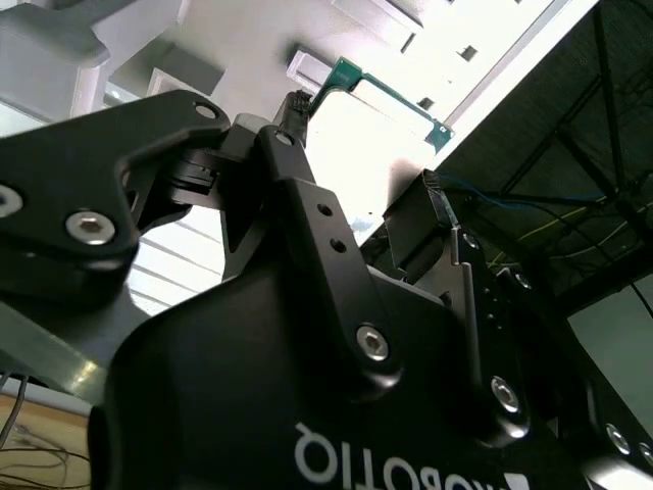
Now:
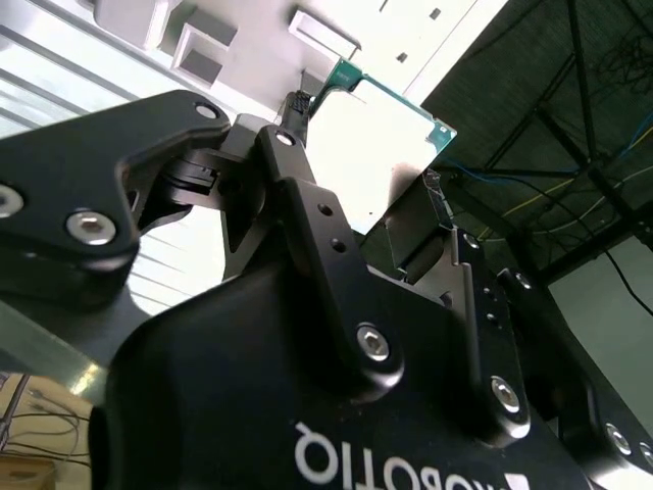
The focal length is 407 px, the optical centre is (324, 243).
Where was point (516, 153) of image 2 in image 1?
[534, 176]
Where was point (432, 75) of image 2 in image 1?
[461, 124]
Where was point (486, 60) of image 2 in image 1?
hidden
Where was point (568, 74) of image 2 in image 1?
[592, 95]
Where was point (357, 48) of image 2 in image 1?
hidden
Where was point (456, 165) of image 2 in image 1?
[470, 188]
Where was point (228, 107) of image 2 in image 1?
hidden
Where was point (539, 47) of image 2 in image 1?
[561, 67]
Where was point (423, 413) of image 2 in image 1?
on the gripper
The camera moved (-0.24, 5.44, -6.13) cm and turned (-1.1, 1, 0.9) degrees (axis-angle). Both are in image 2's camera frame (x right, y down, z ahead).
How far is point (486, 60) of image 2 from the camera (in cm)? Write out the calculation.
Same point in image 1: hidden, so can't triangulate
Depth by eye ≈ 112.1 cm
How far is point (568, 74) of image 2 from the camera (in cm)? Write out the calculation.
Same point in image 1: (592, 95)
Lens distortion: small
Without the rotation = (592, 95) rotated by (1.1, -1, -0.9) degrees = (581, 84)
Parallax in x = 581 - 568 = 13 px
Pixels from centre = 581 - 324 = 257 px
Depth = (focal length · move right - pixels from centre · move ahead) / parallax = (407 · (-0.24) - 257 · (-6.13)) / 13 = (-97.68 - (-1575.41)) / 13 = 1477.73 / 13 = 113.7 cm
